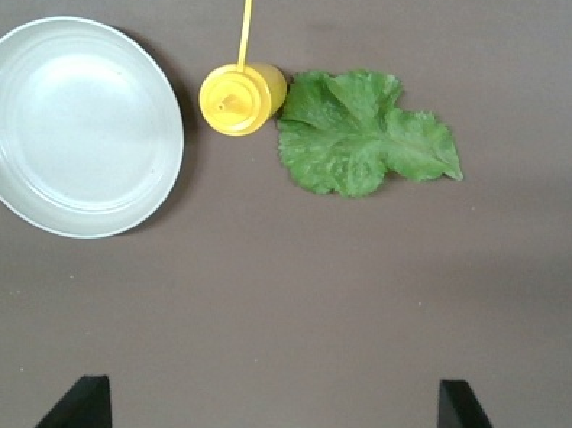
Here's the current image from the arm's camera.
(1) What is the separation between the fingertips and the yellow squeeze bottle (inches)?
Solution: Distance from the claw tips to the yellow squeeze bottle is estimated at 9.0 inches.
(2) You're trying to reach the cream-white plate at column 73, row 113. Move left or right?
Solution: Relative to the end effector, the cream-white plate falls on the left.
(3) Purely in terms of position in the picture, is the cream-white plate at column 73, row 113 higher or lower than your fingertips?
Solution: In the picture, the cream-white plate at column 73, row 113 appears higher than the fingertips.
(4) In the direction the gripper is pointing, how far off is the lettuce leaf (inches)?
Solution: The fingertips would draw level with the lettuce leaf after a forward move of 13.5 inches.
